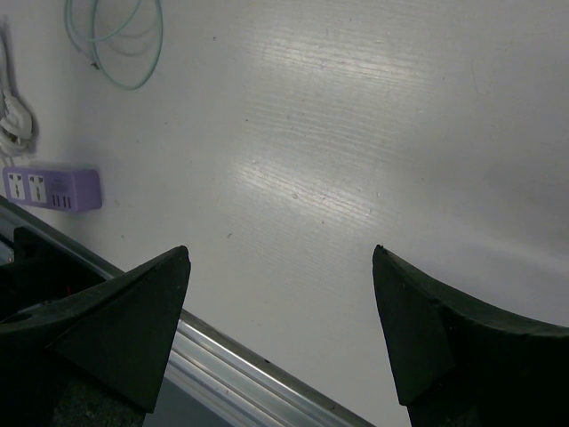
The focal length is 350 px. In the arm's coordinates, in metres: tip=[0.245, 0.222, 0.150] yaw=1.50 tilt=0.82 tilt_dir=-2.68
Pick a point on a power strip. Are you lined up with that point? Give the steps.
Power strip: at (69, 190)
Spot straight below the gripper: (373, 204)
Offset right in the image ≈ -0.342 m
Offset up in the image ≈ -0.005 m (measured in the arm's xy plane; from this camera angle, the point appears above the landing spot)
Image right, in the arm's axes = (cos(yaw), sin(yaw)) = (cos(1.50), sin(1.50)) = (0.071, 0.997)
Image up, in the arm's axes = (-sin(yaw), cos(yaw)) = (-0.997, 0.071)
Move = offset right × image right + offset up × image up = -0.342 × (0.071, 0.997) + (-0.005) × (-0.997, 0.071) = (-0.019, -0.341) m
Target = tip + move = (0.245, 0.222) + (-0.019, -0.341) = (0.226, -0.119) m
Distance to move = √((-0.019)² + (-0.341)²) = 0.342 m
Lined up (within 0.02 m)? 0.342 ≥ 0.02, so no
